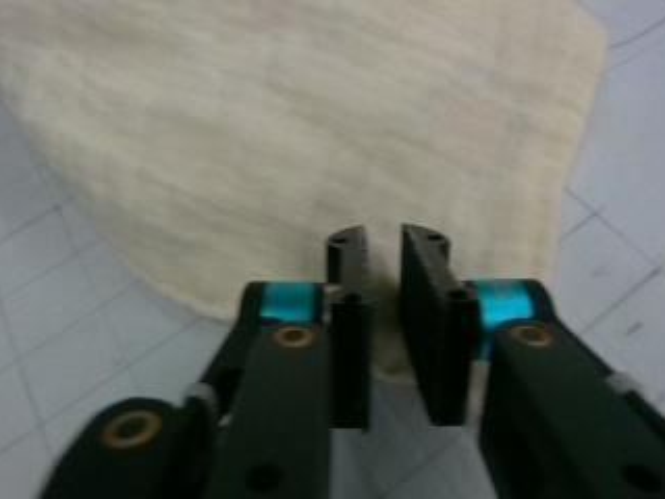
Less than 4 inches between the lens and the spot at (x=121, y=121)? no
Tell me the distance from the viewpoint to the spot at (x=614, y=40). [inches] 6 inches
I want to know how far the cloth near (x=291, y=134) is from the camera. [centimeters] 13 centimeters
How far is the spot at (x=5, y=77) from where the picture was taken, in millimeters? 156 millimeters
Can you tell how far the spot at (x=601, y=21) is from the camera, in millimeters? 144 millimeters
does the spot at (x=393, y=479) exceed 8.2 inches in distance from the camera no
